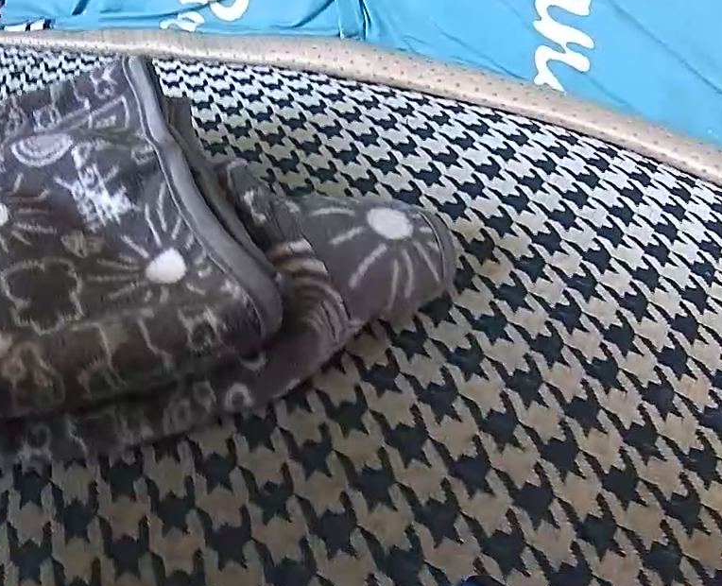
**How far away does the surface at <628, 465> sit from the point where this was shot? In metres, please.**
Looks like 0.23 m.

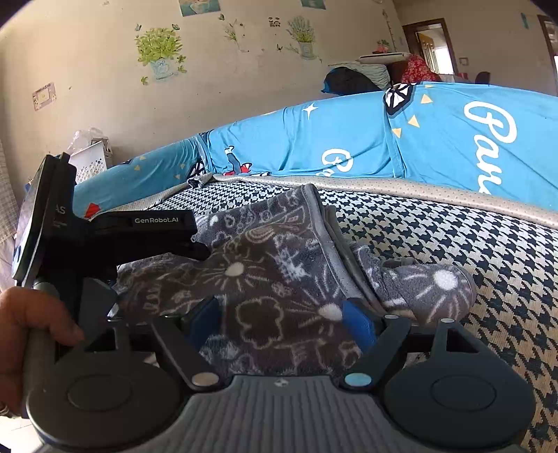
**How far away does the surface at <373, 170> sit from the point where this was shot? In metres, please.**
Looks like 0.42 m.

